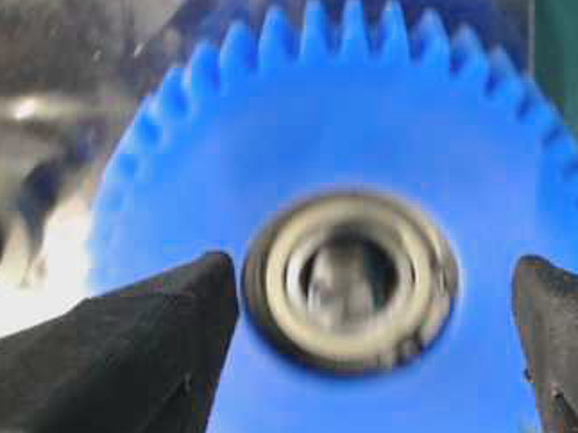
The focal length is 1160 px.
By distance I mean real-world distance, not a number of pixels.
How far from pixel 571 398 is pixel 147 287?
5.0cm

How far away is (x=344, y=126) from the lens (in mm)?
179

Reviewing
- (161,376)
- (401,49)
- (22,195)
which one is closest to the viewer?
(161,376)

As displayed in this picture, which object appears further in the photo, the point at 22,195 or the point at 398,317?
the point at 22,195

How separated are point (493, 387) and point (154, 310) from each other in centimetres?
8.5

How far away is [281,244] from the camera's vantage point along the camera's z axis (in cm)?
18.5

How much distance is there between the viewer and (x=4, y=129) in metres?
0.232

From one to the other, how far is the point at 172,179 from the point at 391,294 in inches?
1.54

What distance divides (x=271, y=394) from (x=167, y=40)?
7.3cm

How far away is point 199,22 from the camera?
0.223 meters

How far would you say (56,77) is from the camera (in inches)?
8.97

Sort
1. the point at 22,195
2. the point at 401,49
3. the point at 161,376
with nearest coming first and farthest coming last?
1. the point at 161,376
2. the point at 401,49
3. the point at 22,195

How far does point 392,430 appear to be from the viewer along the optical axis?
197mm

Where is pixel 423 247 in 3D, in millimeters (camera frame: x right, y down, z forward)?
(21, 5, 185)

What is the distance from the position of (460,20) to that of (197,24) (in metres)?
0.050

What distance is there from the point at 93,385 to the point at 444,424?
10.5 centimetres

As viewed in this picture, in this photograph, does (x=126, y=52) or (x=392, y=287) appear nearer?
(x=392, y=287)

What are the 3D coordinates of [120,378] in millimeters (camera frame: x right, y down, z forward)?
(-16, 15, 110)

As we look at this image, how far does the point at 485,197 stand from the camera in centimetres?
18.1

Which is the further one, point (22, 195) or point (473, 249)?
point (22, 195)

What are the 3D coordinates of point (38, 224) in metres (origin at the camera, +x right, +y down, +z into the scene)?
(-0.046, 0.002, 0.221)

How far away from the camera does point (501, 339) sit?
190 mm

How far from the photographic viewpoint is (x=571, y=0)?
0.781 feet
